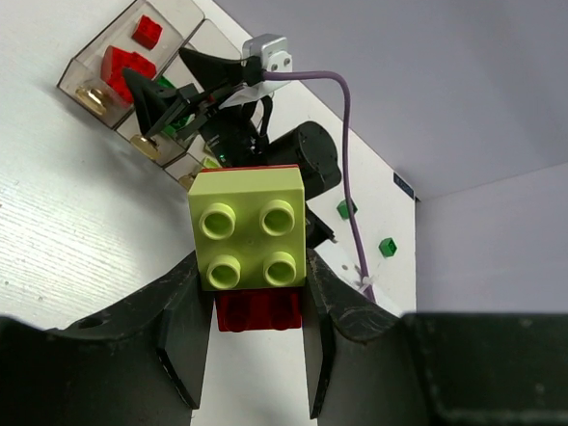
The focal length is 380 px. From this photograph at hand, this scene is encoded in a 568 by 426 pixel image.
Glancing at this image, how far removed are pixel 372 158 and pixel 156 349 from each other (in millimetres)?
923

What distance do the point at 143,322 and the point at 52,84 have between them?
1.552 feet

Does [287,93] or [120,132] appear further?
[287,93]

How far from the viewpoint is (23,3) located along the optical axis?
0.436 m

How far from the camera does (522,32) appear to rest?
64.6 centimetres

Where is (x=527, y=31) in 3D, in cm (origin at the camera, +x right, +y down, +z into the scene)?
(40.8, -30.6, 64.3)

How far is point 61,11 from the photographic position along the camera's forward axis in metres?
0.466

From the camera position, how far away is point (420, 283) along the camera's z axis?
101.0cm

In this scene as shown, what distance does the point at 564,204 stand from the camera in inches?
33.78

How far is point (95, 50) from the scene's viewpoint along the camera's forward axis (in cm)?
48.0

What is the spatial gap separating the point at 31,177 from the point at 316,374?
423mm

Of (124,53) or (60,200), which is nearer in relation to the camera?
(60,200)

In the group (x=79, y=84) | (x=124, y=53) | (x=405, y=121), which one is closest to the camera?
(x=79, y=84)

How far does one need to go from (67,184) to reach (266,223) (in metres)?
0.405

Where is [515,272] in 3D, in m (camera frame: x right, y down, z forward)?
(0.523, 0.134, 0.865)

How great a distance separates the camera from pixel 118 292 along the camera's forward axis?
435 millimetres

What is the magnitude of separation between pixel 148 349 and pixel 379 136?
2.992 ft

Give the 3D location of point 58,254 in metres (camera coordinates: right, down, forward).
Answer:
(-0.245, 0.045, 0.400)

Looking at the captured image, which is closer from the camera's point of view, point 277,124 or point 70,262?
point 70,262

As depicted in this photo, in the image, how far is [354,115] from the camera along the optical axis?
2.867 ft

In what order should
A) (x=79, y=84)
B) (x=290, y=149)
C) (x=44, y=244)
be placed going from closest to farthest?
(x=290, y=149), (x=44, y=244), (x=79, y=84)

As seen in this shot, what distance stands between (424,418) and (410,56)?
783 mm

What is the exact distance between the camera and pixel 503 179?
983 mm
